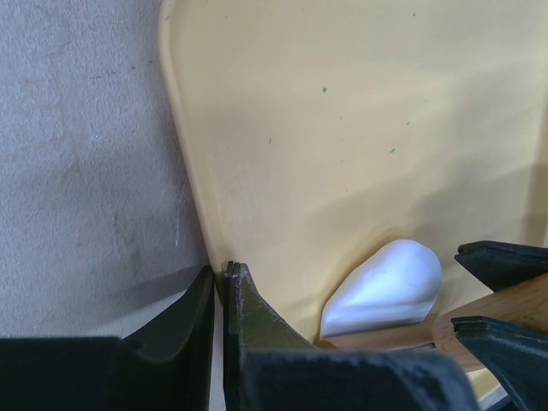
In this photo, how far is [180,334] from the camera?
0.080 metres

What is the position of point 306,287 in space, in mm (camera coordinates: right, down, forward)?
(15, 39, 176)

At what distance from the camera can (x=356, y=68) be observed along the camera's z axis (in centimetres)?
15.2

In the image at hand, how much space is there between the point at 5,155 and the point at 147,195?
0.044 metres

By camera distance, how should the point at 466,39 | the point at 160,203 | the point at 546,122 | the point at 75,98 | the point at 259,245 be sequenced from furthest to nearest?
1. the point at 546,122
2. the point at 466,39
3. the point at 259,245
4. the point at 160,203
5. the point at 75,98

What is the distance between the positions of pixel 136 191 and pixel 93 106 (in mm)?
31

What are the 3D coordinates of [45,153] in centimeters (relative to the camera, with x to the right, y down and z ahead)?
(-7.0, -1.6, 10.7)

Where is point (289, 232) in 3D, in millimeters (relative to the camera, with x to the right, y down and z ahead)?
(6, 12, 161)

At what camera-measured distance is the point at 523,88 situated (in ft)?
0.701

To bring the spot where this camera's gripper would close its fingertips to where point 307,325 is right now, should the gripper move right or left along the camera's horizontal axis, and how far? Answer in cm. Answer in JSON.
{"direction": "right", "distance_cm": 3.6}

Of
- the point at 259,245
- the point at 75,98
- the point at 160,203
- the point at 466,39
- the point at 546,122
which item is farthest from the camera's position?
the point at 546,122

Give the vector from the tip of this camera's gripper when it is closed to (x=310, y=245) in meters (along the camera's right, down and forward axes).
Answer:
(0.036, -0.007, 0.023)

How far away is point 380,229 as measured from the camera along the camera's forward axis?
19.0 centimetres

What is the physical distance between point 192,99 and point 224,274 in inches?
2.60

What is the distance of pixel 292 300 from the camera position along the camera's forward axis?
0.573ft

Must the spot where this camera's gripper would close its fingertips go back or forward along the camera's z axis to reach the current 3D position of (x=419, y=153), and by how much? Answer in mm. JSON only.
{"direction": "forward", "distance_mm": 40}

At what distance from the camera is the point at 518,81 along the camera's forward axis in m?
0.209

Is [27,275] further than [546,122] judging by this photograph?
No

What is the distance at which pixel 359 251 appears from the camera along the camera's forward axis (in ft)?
0.614

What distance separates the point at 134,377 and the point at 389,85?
6.16 inches

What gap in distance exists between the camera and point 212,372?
99 mm

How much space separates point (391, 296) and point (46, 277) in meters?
0.160

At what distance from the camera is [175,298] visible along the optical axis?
0.479 feet

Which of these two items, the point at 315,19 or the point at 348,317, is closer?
the point at 315,19

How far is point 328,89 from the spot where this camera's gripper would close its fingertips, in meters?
0.082

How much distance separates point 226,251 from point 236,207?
0.019 meters

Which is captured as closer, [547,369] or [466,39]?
[547,369]
